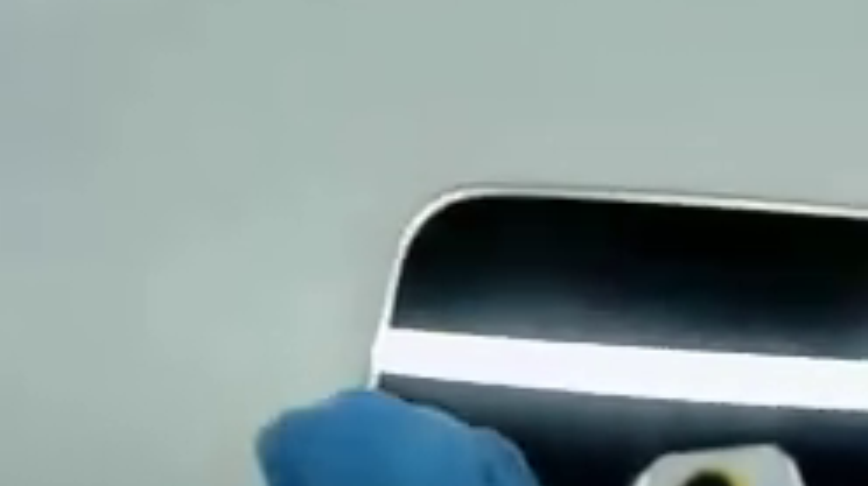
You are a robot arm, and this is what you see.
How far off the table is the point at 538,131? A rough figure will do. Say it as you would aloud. zero inches
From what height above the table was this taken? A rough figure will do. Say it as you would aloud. six inches
